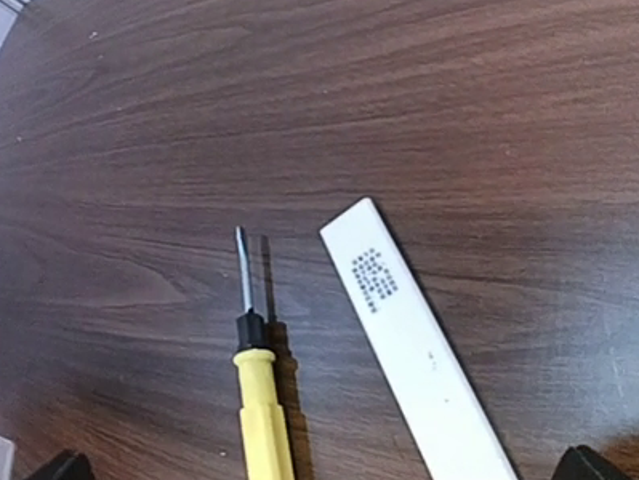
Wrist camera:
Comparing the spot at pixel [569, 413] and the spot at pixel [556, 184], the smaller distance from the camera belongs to the spot at pixel [569, 413].
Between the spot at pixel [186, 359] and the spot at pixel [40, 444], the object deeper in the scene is the spot at pixel [40, 444].
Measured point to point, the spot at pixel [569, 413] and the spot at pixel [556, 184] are 0.091 meters apart.
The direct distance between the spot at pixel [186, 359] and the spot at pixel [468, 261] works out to 0.156 meters.
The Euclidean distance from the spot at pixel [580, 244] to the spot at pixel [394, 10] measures 0.172 meters.
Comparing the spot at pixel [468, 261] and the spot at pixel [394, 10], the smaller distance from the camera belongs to the spot at pixel [468, 261].
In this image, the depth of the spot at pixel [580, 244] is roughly 0.193 meters.
